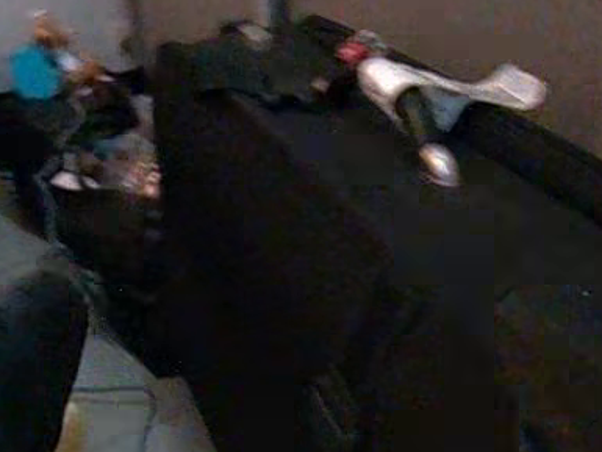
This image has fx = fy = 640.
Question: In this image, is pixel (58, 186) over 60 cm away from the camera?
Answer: yep

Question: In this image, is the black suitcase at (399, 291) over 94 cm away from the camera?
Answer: nope

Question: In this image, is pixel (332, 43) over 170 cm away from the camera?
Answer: nope

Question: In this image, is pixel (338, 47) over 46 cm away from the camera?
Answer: yep

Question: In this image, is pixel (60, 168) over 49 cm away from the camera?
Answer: yep

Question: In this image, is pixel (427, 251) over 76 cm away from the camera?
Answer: nope

